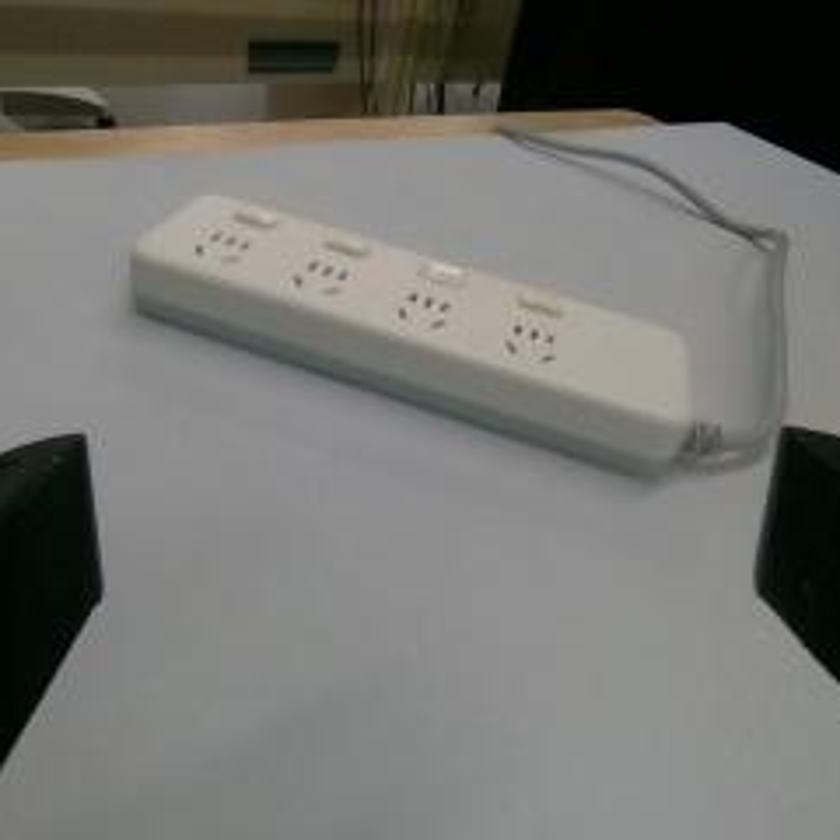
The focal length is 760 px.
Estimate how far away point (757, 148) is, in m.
0.653
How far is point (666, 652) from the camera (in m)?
0.216
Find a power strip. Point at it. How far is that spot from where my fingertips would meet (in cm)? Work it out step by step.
Where the fingertips would meet: pixel (411, 470), depth ≈ 11.4 cm
Power strip: pixel (446, 337), depth ≈ 27.8 cm
Forward = object depth - fingertip depth = 27.8 - 11.4 = 16.4 cm
Right of the fingertips ≈ 2.7 cm
Down from the fingertips ≈ -3.8 cm
Distance = √(forward² + right² + down²) = √(16.4² + 2.7² + (-3.8)²) = 17.0 cm
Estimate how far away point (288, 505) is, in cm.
23.9
